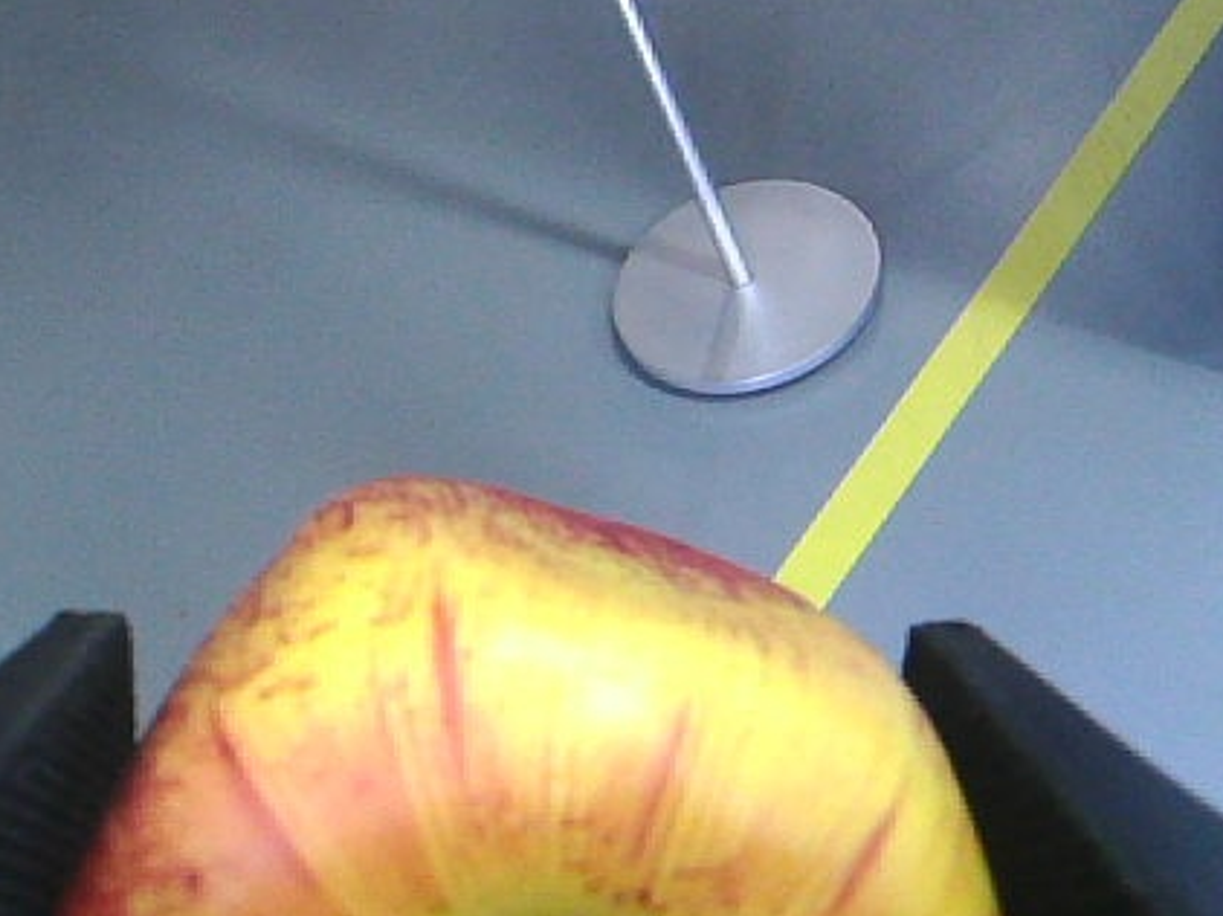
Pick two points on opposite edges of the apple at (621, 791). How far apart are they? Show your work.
Actual span ~ 5.8 cm
Endpoints: (126, 791), (957, 791)
Span in the image = 957 - 126 = 831 px
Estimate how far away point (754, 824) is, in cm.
8.9
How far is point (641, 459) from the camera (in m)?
1.432
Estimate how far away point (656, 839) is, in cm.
8.8
